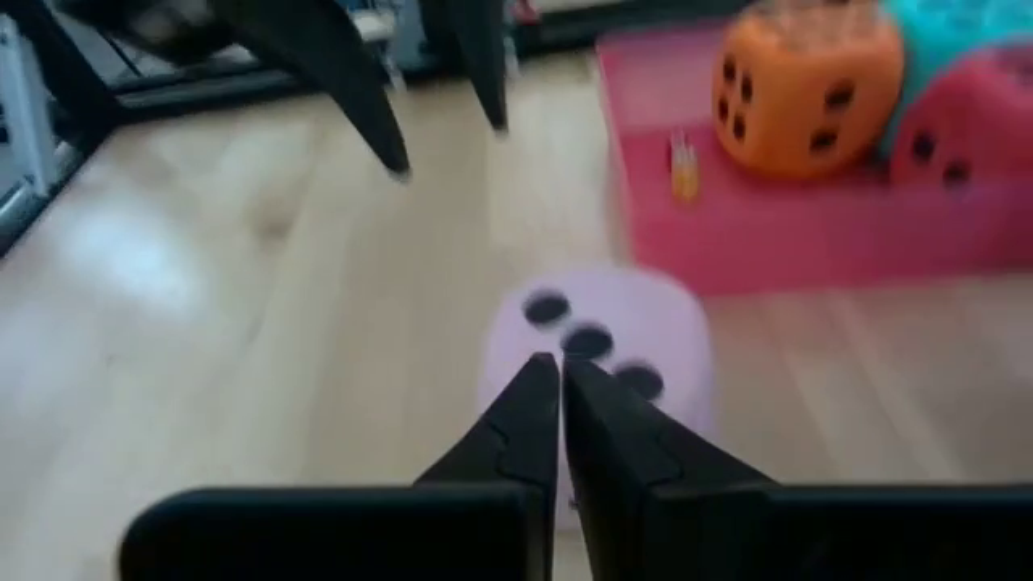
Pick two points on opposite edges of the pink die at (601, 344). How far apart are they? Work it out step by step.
True span ≈ 7.3 cm
Endpoints: (491, 332), (711, 356)
Span in pixels = √((711 - 491)² + (356 - 332)²) = 221 px
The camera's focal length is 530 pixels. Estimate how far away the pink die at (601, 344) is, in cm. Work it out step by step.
Depth = focal length × true span / span in pixels = 530 × 7.3 / 221 = 17.5 cm
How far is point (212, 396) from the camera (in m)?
0.282
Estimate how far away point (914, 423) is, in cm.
22.0
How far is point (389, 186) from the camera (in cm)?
38.8
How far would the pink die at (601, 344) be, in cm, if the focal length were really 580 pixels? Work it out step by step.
Depth = focal length × true span / span in pixels = 580 × 7.3 / 221 = 19.2 cm
